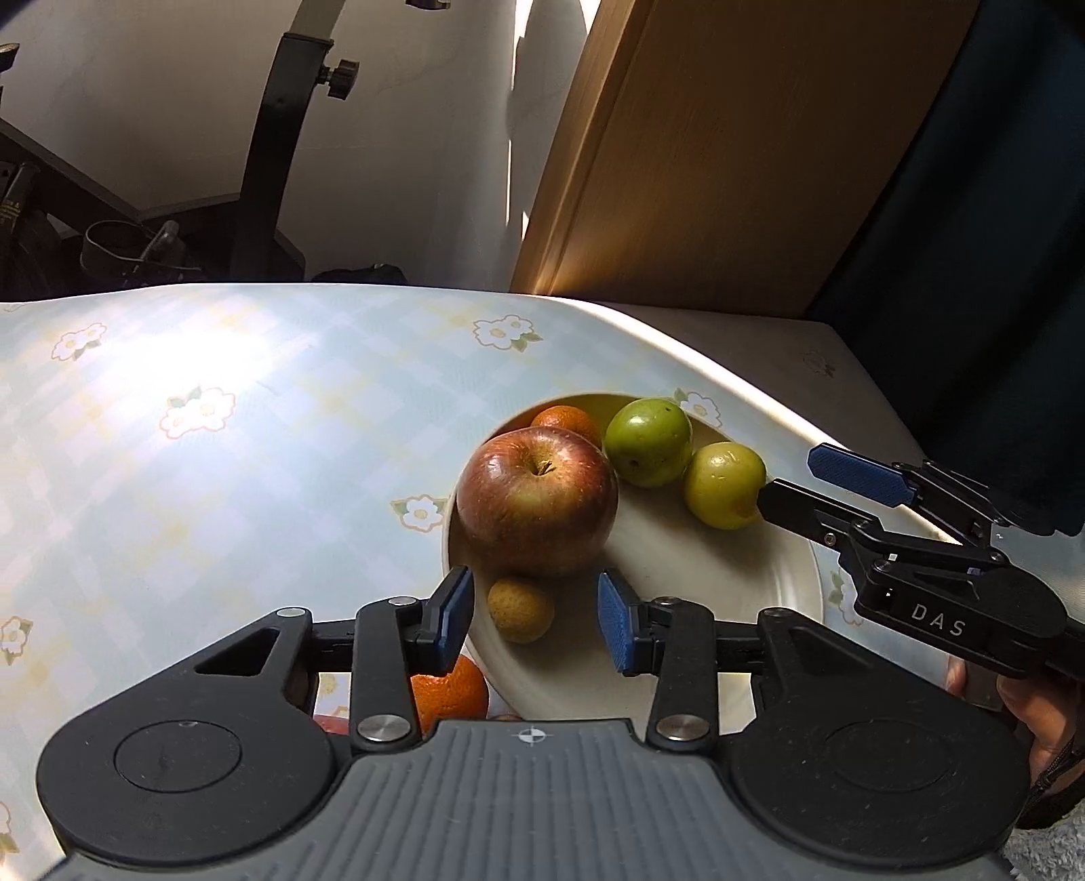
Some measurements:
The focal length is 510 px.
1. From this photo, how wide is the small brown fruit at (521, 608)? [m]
I'd estimate 0.025 m.
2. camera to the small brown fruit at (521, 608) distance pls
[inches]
Depth: 7.5 in.
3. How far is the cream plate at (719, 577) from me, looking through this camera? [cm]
It's 24.9 cm away.
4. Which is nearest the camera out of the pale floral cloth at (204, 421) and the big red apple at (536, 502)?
The big red apple is nearer.
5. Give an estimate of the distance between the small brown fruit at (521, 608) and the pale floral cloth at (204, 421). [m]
That's roughly 0.193 m.
